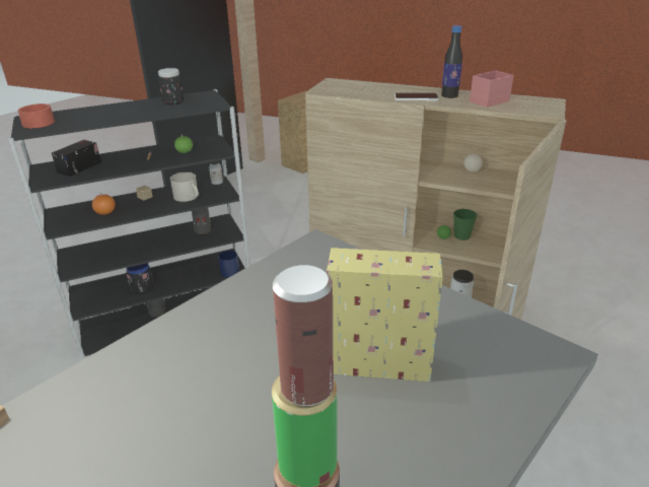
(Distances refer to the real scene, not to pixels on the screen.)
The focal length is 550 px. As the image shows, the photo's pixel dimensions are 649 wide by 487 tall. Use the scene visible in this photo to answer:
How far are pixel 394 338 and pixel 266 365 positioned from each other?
0.736ft

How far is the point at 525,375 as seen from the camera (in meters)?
0.88

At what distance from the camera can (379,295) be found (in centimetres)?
79.3

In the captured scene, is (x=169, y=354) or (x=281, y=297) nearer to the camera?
(x=281, y=297)

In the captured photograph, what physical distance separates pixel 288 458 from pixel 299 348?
0.15m

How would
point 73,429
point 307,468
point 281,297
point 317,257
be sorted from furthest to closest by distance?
point 317,257, point 73,429, point 307,468, point 281,297

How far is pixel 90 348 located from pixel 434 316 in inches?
67.22

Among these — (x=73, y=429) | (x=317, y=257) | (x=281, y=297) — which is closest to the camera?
(x=281, y=297)

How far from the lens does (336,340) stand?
33.37 inches

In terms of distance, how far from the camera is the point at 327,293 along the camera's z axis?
1.545 ft

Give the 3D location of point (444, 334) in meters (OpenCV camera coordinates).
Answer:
(0.212, 0.160, 0.966)

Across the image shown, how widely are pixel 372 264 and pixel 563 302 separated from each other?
1808 millimetres

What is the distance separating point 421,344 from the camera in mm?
832

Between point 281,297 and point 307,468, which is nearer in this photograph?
point 281,297

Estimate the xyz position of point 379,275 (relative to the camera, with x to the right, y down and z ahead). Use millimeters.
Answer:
(78, 45, 775)

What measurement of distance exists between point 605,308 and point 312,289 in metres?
2.18

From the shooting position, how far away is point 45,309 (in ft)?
7.64

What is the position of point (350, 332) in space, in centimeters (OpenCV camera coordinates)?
(3.9, 13.5, 83.6)

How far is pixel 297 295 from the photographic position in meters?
0.46

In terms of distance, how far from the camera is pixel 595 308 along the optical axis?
7.486 feet

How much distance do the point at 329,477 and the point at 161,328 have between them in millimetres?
507

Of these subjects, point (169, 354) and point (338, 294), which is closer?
point (338, 294)

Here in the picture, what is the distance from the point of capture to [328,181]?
211.9 cm
